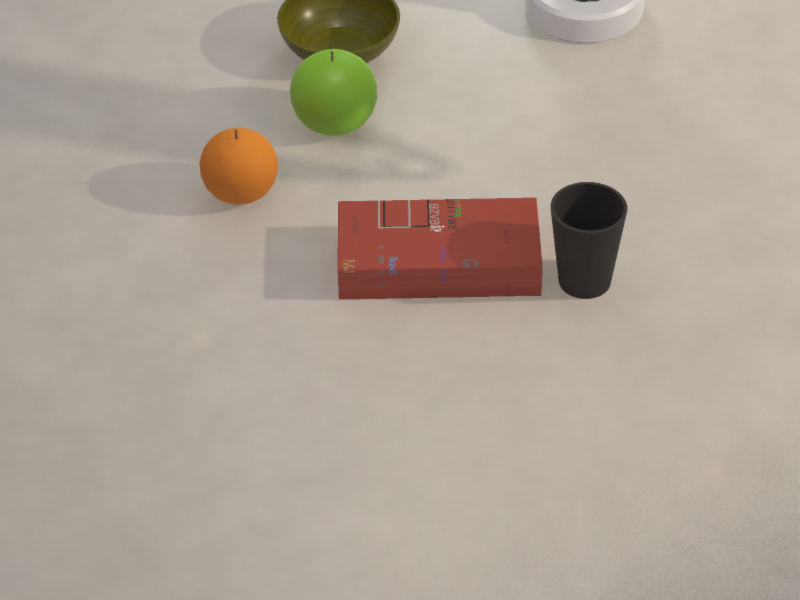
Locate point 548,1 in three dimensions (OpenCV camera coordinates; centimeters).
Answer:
(14.7, -29.5, 233.0)

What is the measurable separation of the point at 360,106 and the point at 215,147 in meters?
0.15

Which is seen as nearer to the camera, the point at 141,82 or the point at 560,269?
the point at 560,269

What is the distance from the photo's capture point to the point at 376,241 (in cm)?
207.7

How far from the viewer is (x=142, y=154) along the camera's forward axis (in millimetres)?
2223

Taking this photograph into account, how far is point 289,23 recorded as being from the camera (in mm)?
2329

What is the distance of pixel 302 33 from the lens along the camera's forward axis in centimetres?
233.9

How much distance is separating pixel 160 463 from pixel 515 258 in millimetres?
364

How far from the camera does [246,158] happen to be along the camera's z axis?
6.971ft

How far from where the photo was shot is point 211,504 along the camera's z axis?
6.253ft

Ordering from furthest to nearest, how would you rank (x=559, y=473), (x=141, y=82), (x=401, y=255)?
(x=141, y=82)
(x=401, y=255)
(x=559, y=473)

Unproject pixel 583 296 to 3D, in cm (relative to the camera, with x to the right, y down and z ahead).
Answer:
(16.1, -0.3, 207.1)

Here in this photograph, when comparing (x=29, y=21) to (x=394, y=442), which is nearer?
(x=394, y=442)

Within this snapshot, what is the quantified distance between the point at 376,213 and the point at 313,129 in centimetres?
15.4

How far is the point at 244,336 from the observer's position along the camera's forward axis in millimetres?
2045

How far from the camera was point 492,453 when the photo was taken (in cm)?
194.2

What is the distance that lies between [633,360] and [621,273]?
0.11 m
